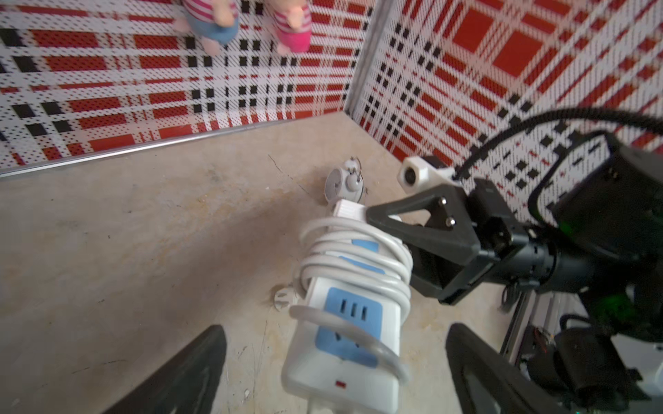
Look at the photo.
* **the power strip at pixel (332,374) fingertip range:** 3.1cm
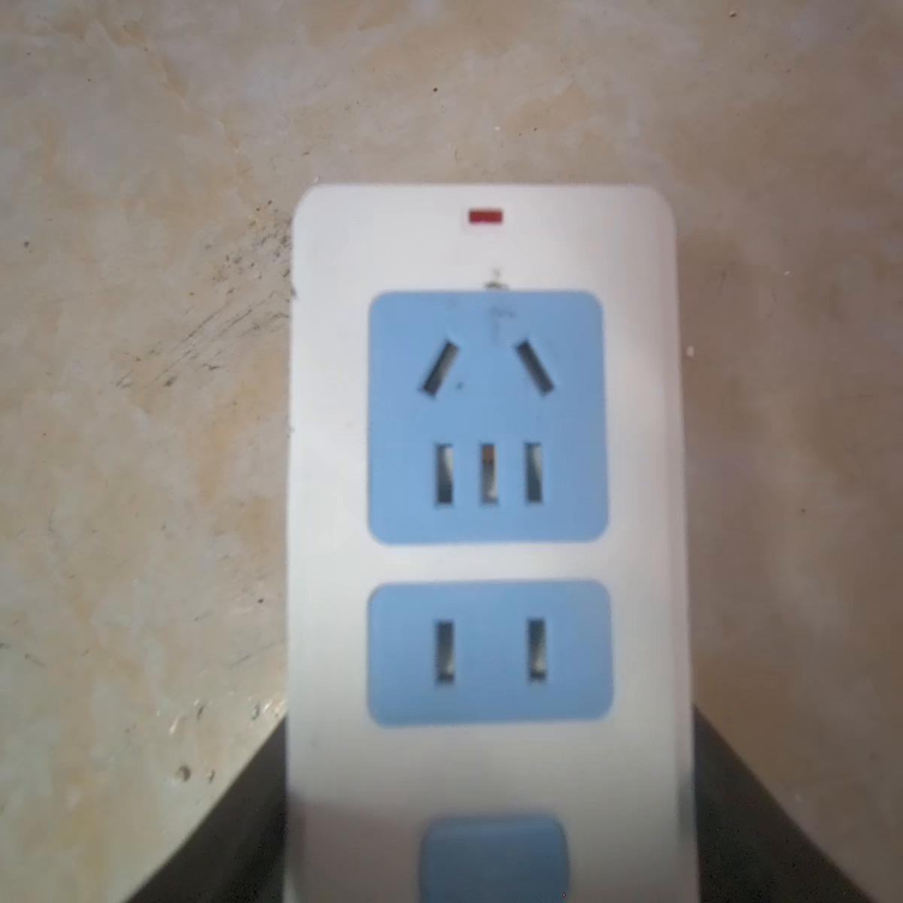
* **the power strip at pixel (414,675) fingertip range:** 3.6cm
